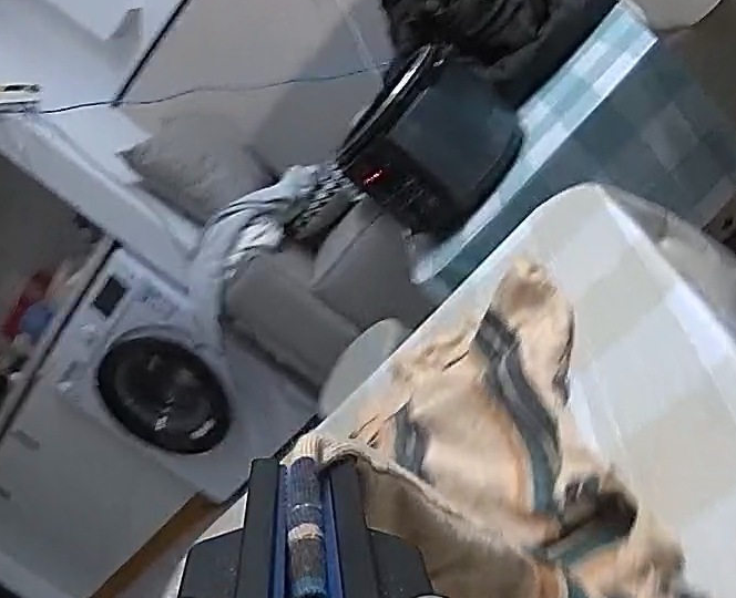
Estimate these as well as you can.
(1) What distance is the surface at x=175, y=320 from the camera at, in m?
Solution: Looks like 2.407 metres.
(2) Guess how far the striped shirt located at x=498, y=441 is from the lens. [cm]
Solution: 43.6 centimetres.
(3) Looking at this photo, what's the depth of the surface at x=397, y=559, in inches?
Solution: Close to 3.7 inches.
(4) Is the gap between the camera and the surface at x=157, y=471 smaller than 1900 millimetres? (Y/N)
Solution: N
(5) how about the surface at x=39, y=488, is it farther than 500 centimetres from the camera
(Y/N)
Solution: N
